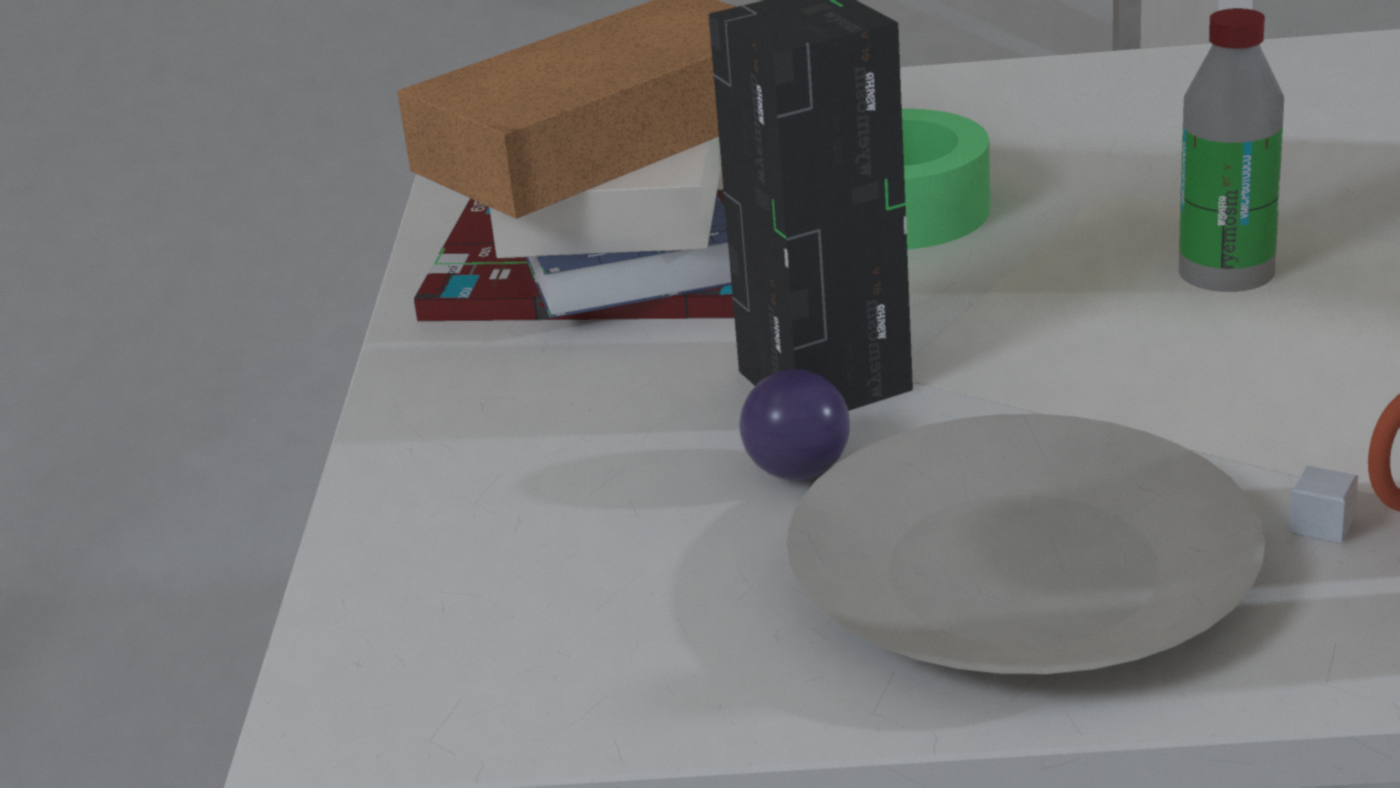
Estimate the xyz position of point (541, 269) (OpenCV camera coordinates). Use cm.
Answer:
(-9.4, -7.4, 124.8)

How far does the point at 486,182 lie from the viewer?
120.2 centimetres

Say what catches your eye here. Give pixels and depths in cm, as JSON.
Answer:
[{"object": "box", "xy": [815, 192], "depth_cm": 107.5}, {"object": "ball", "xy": [794, 424], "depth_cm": 105.1}]

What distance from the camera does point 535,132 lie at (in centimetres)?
118.2

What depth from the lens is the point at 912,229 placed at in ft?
4.29

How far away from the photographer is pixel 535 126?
118.0 cm

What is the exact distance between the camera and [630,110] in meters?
1.22

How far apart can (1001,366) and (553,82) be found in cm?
30.9

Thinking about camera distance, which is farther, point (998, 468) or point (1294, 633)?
point (998, 468)

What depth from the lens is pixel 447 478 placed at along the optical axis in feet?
3.67

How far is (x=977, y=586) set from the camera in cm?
98.4

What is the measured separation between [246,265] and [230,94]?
810 millimetres

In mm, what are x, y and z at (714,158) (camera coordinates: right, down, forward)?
(9, -145, 1297)

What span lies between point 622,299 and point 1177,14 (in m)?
2.13

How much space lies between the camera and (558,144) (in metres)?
1.20

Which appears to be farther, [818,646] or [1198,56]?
[1198,56]

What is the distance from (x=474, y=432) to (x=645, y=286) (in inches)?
5.98

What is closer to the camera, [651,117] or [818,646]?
[818,646]
